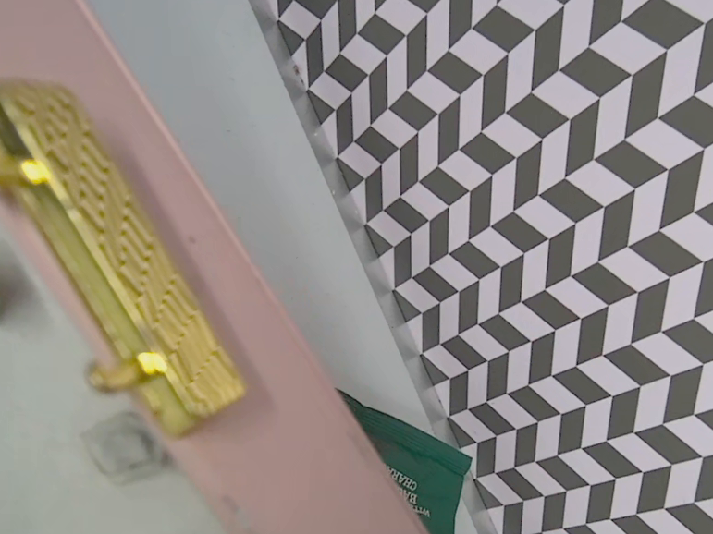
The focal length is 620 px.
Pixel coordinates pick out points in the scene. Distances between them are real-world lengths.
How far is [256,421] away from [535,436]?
349mm

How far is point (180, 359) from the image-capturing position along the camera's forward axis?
6.7 centimetres

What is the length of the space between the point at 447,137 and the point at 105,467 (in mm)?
342

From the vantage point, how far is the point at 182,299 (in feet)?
0.232

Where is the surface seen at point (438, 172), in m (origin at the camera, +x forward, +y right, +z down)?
(0.408, 0.056, -0.053)

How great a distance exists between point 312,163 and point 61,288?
1.416ft

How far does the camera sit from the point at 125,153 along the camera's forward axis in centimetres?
7.8

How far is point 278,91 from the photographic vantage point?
0.502 meters

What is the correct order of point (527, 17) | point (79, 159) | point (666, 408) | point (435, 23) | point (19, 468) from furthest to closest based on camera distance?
point (435, 23) > point (527, 17) > point (666, 408) > point (19, 468) > point (79, 159)

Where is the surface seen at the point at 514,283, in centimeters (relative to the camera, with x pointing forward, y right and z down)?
(38.1, 10.1, 1.0)

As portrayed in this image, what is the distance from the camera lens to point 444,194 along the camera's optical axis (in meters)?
0.407

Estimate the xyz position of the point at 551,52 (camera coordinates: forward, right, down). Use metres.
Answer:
(0.350, 0.109, -0.106)

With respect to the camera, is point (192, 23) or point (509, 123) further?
point (192, 23)

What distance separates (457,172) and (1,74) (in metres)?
0.341

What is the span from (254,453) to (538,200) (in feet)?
1.062

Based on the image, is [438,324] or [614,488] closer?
[614,488]

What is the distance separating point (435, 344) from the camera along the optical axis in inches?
16.79

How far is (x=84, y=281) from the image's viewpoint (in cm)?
6.7

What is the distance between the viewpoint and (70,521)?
0.307 feet

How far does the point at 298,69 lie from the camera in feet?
1.535

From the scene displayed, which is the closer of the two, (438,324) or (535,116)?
(535,116)

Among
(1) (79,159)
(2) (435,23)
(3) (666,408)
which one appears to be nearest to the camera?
(1) (79,159)
